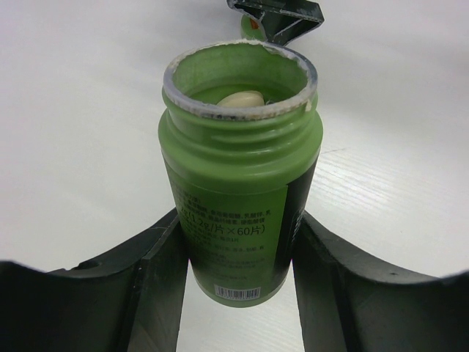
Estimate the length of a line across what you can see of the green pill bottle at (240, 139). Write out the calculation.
Real span ≈ 10.1 cm
Edges: (230, 42), (259, 303)
Span in the image = sqrt((259 - 230)^2 + (303 - 42)^2) = 263 px
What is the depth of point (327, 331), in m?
0.084
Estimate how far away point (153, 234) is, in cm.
10.2
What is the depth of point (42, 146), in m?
0.335
